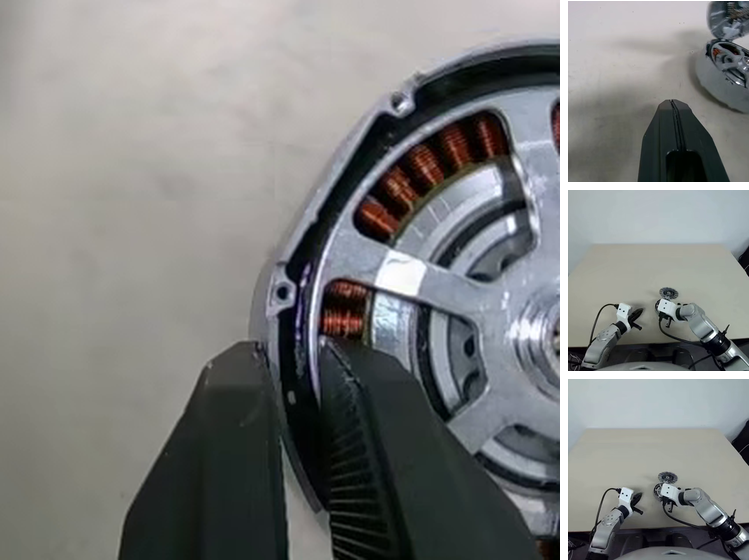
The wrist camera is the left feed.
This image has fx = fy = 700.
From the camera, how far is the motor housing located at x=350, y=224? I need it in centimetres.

Its depth is about 10.7 centimetres.

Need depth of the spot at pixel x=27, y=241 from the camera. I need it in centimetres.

12.7 centimetres, roughly.

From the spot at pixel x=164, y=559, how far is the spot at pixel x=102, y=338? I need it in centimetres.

approx 7.0 centimetres

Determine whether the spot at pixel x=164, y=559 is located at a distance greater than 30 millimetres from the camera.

yep

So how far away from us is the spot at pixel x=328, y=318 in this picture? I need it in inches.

Somewhere near 4.3 inches.

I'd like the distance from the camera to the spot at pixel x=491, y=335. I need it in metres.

Roughly 0.105 metres.

